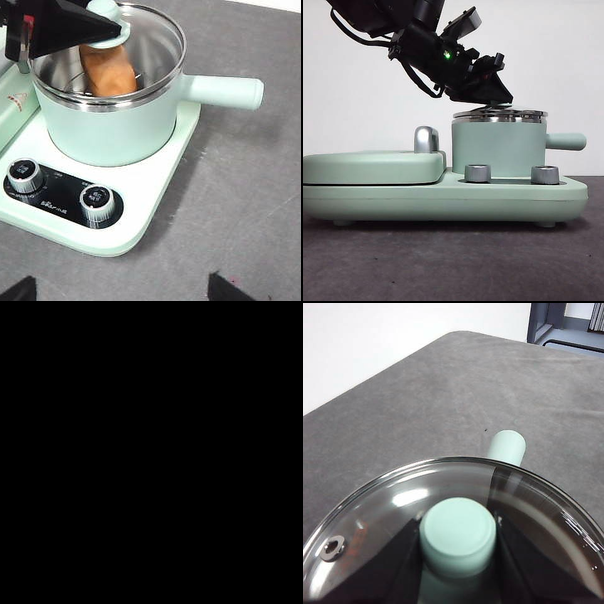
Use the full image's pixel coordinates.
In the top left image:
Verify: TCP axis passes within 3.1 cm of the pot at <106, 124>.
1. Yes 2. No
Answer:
1. Yes
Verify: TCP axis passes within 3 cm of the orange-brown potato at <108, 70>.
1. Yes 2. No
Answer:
2. No
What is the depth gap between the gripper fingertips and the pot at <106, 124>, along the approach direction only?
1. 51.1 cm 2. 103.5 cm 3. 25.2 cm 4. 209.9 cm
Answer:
3. 25.2 cm
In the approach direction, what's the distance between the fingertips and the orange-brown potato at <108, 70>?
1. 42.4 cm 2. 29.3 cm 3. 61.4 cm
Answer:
2. 29.3 cm
